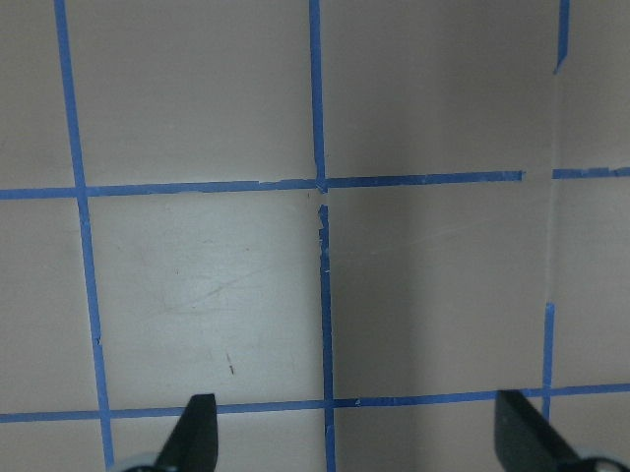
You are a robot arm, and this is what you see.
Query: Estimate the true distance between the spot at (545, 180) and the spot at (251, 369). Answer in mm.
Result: ~364 mm
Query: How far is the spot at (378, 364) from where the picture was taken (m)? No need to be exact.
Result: 0.49 m, roughly.
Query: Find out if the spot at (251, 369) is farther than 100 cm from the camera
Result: No
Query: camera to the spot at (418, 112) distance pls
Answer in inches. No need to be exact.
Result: It's roughly 18 in from the lens.
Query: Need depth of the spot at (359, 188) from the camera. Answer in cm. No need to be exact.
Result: Maybe 46 cm.
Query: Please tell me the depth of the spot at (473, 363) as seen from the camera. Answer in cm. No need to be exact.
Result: The spot at (473, 363) sits about 49 cm away.
